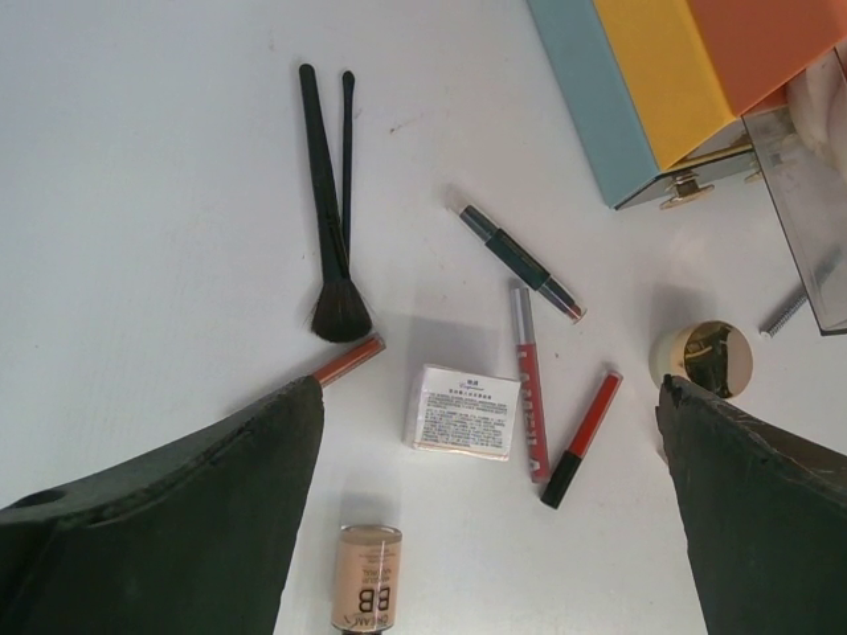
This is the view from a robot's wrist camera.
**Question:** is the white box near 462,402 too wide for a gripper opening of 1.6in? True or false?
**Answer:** True

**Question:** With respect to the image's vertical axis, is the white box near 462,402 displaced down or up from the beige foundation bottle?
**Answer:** Up

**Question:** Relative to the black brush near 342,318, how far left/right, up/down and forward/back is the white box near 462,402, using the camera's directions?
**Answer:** 3.0in to the right, then 1.9in down, then 1.1in back

